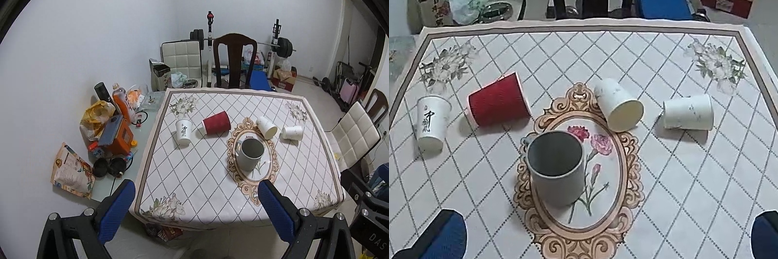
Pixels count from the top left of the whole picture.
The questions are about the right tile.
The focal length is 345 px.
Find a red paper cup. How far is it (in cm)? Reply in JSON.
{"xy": [496, 101], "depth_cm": 59.8}
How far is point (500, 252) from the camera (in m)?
0.479
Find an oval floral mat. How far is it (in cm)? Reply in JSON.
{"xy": [610, 216], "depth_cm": 52.9}
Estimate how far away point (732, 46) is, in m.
0.833
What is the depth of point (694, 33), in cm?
85.9
